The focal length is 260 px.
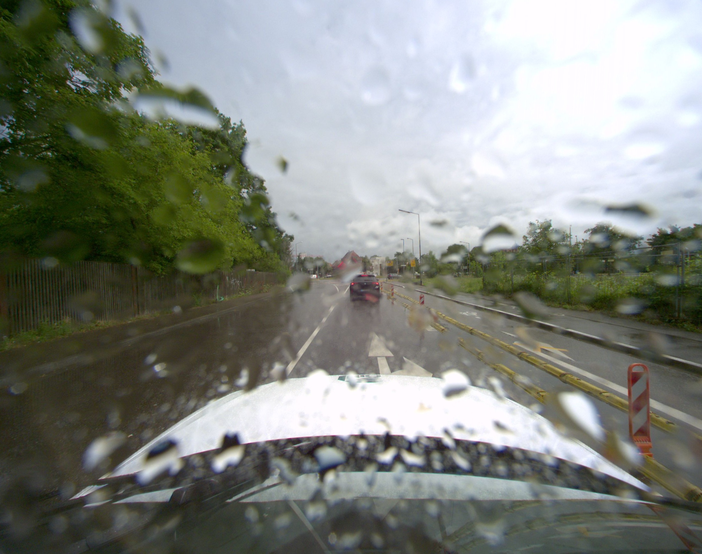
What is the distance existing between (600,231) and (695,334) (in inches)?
2235

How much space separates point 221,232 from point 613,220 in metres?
63.0

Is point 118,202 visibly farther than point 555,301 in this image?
No

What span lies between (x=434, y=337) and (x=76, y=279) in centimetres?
1128

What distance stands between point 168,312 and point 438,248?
27336 millimetres

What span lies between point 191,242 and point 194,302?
11.7 feet

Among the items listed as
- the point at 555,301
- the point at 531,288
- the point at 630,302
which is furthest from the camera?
the point at 531,288

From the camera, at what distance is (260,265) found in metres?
40.4

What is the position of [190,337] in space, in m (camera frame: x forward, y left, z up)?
(13.74, 8.64, -3.22)

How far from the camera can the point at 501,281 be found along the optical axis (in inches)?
609

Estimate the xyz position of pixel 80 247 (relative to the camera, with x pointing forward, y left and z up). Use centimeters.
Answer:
(1060, 1110, 111)

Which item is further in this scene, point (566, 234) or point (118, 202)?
point (566, 234)

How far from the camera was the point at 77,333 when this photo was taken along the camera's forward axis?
7.20m

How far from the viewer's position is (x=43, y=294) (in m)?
6.86

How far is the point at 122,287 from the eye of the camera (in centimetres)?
944

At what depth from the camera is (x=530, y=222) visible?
21351 millimetres

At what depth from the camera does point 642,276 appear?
7.33m

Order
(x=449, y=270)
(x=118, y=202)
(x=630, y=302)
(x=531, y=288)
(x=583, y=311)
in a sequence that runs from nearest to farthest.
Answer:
(x=118, y=202), (x=630, y=302), (x=583, y=311), (x=531, y=288), (x=449, y=270)

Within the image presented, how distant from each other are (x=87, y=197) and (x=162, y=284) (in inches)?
276

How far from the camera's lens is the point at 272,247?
44.4 m

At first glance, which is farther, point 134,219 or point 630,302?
point 134,219

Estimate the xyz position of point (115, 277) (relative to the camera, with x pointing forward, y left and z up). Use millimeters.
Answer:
(9180, 8413, -66)

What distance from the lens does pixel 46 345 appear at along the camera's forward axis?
242 inches
